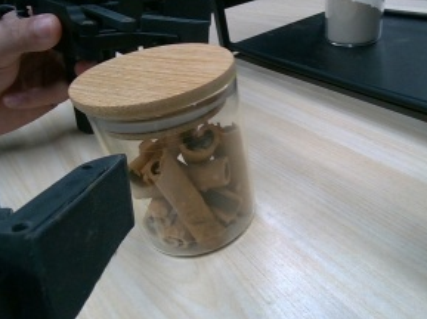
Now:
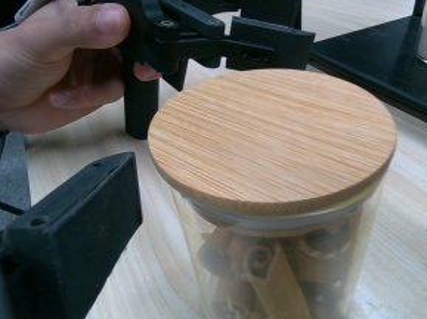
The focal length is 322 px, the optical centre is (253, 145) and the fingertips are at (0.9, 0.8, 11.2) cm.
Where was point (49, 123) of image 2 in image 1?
[6, 124]
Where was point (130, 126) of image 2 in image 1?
[81, 121]
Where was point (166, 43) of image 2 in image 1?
[88, 37]
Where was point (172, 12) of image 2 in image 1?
[95, 16]
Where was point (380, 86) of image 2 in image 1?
[296, 66]
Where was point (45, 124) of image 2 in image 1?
[2, 126]
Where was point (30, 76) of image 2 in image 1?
out of view
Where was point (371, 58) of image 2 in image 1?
[290, 46]
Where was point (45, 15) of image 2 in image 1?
out of view
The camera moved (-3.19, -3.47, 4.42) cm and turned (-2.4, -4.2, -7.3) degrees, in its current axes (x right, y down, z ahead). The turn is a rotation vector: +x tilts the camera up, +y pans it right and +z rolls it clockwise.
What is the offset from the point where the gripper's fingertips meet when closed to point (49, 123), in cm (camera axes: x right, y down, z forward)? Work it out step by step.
Same point in image 1: (6, 124)
Lens distortion: small
Without the rotation = (6, 124) rotated by (2.4, 4.2, 7.3) degrees = (45, 83)
Shift in y = 83 - 123 = -40 px
Pixels from centre = 83 - 145 = -62 px
Depth = (focal length · move down - pixels from centre · move ahead) / shift = (322 · (-3.47) - (-62) · 4.42) / (-40) = (-1117.34 - (-274.04)) / (-40) = -843.3 / (-40) = 21.1 cm
Right of the camera = (x - centre x) · depth / focal length = (49 - 253) · 21.1 / 322 = -13.4 cm
Down from the camera = (y - centre y) · depth / focal length = (123 - 145) · 21.1 / 322 = -1.4 cm
Offset = (right, down, depth) - fingertips = (-13.4, -1.4, 21.1) - (0.9, 0.8, 11.2) = (-14.3, -2.2, 9.9) cm
If I closed now, would that point be between the fingertips? no
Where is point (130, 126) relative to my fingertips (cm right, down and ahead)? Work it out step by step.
Same point in image 1: (81, 121)
Lens distortion: small
Without the rotation = (81, 121) rotated by (2.4, 4.2, 7.3) degrees = (114, 89)
Shift in y = 89 - 126 = -37 px
Pixels from centre = 89 - 145 = -56 px
Depth = (focal length · move down - pixels from centre · move ahead) / shift = (322 · (-3.47) - (-56) · 4.42) / (-37) = (-1117.34 - (-247.52)) / (-37) = -869.82 / (-37) = 23.5 cm
Right of the camera = (x - centre x) · depth / focal length = (130 - 253) · 23.5 / 322 = -9.0 cm
Down from the camera = (y - centre y) · depth / focal length = (126 - 145) · 23.5 / 322 = -1.4 cm
Offset = (right, down, depth) - fingertips = (-9.0, -1.4, 23.5) - (0.9, 0.8, 11.2) = (-9.9, -2.2, 12.3) cm
If I closed now, would that point be between the fingertips? no
